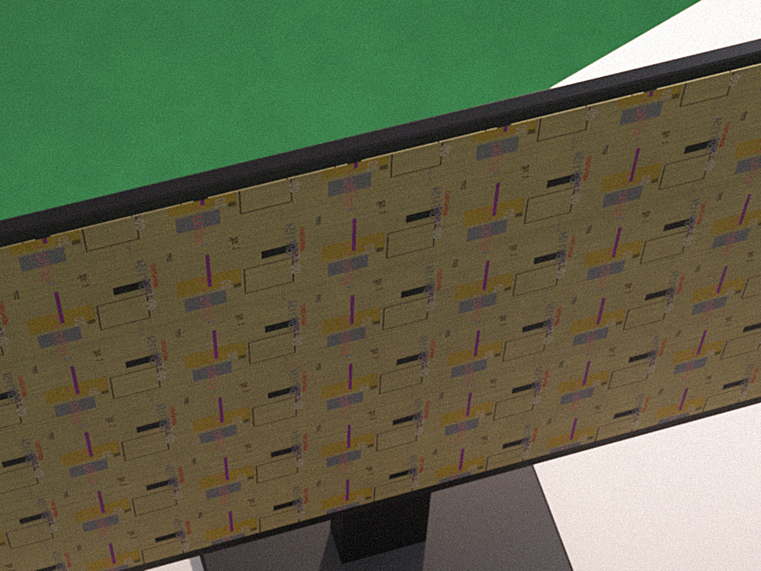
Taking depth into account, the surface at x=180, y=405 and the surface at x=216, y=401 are 2 cm apart.
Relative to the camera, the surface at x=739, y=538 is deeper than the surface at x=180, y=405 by 29 cm.
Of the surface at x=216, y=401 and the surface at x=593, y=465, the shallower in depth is the surface at x=216, y=401.
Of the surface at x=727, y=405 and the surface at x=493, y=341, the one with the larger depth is the surface at x=727, y=405.
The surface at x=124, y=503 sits 111 cm from the camera.
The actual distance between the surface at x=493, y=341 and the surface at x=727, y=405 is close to 23 cm.
